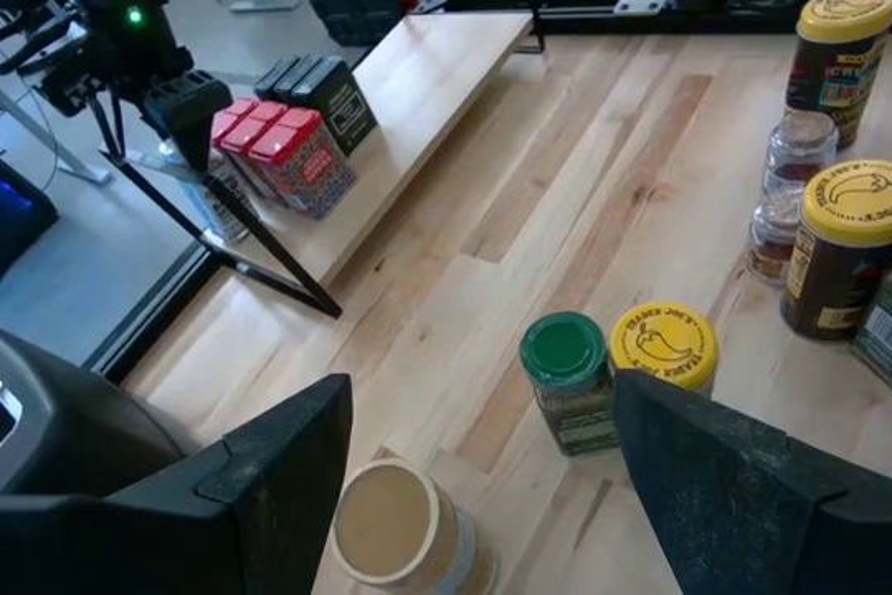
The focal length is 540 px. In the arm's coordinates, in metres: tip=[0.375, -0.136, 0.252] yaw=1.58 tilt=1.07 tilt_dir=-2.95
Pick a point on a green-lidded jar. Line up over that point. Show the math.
Green-lidded jar: at (567, 379)
Where the gripper would land: below the picture
Offset right in the picture ≈ 0.013 m
Offset up in the picture ≈ 0.086 m
Picture right, in the arm's axes = (cos(yaw), sin(yaw)) = (cos(1.58), sin(1.58)) = (-0.009, 1.000)
Picture up, in the arm's axes = (-sin(yaw), cos(yaw)) = (-1.000, -0.009)
Move = offset right × picture right + offset up × picture up = 0.013 × (-0.009, 1.000) + 0.086 × (-1.000, -0.009) = (-0.086, 0.012) m
Target = tip + move = (0.375, -0.136) + (-0.086, 0.012) = (0.289, -0.124) m
Distance to move = √((-0.086)² + 0.012²) = 0.087 m
Lined up before moving (within 0.02 m)? 0.087 ≥ 0.02, so no
